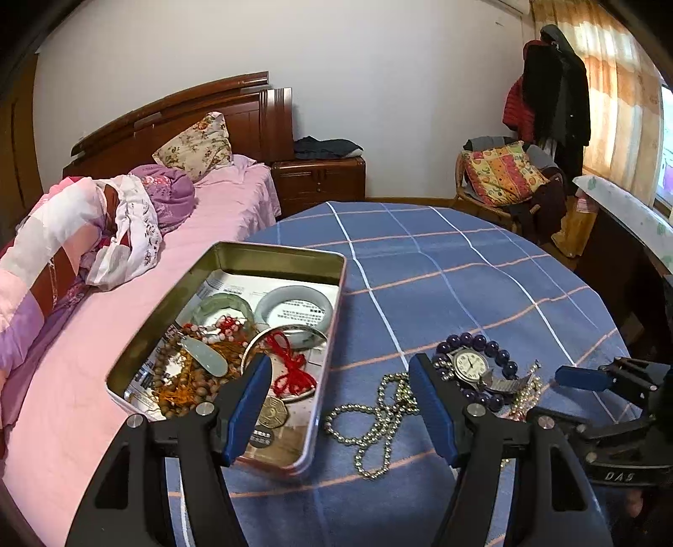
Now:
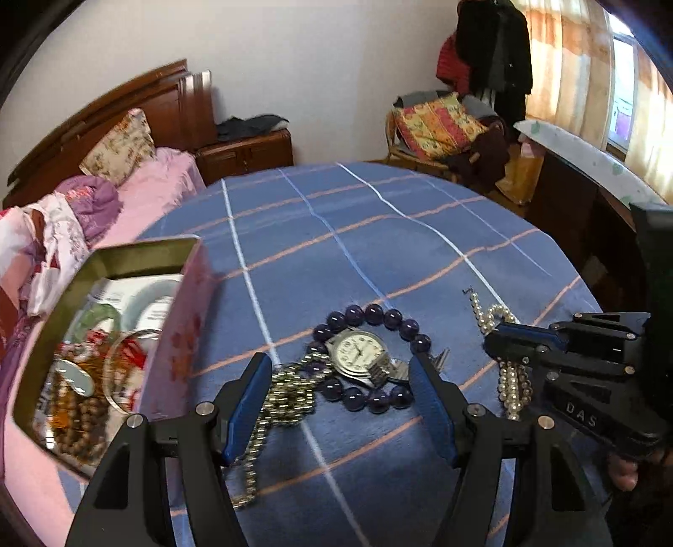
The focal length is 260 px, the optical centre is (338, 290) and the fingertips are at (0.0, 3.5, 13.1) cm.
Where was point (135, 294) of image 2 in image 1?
[268, 292]
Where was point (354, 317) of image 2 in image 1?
[467, 341]
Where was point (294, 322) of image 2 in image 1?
[416, 338]
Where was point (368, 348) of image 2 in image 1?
[477, 363]
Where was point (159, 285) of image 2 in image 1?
[294, 289]
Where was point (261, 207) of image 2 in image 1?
[375, 237]
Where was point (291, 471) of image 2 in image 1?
[418, 449]
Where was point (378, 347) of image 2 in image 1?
[483, 364]
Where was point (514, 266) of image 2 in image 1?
[570, 315]
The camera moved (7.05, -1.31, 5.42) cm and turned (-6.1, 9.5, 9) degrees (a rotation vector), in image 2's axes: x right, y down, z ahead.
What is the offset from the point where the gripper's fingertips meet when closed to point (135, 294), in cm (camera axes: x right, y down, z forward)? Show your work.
Match in image 1: (268, 292)
Lens distortion: too large to triangulate
Estimated depth ≈ 18.0 cm
Right of the camera ≈ -18.2 cm
Down from the camera ≈ 0.3 cm
Offset = (right, down, depth) − fingertips = (-18.2, 0.3, 18.0) − (0.0, 3.5, 13.1) = (-18.2, -3.2, 4.9) cm
Between the fingers? no
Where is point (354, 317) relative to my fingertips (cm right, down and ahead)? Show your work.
Match in image 1: (467, 341)
Lens distortion: too large to triangulate
Estimated depth ≈ 17.9 cm
Right of the camera = (x − centre x) × depth / focal length = (354 − 338) × 17.9 / 260 = 1.1 cm
Down from the camera = (y − centre y) × depth / focal length = (317 − 290) × 17.9 / 260 = 1.9 cm
Offset = (right, down, depth) − fingertips = (1.1, 1.9, 17.9) − (0.0, 3.5, 13.1) = (1.1, -1.6, 4.8) cm
Between the fingers? no
